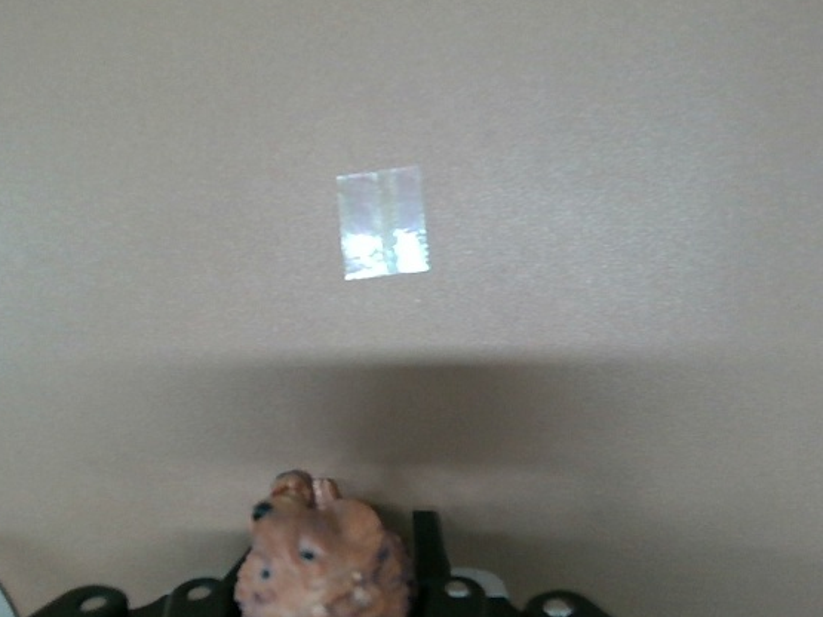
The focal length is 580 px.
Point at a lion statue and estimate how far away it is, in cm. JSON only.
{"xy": [322, 586], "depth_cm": 9.3}
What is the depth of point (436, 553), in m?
0.136
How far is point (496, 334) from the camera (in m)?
0.159
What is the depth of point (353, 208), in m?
0.162
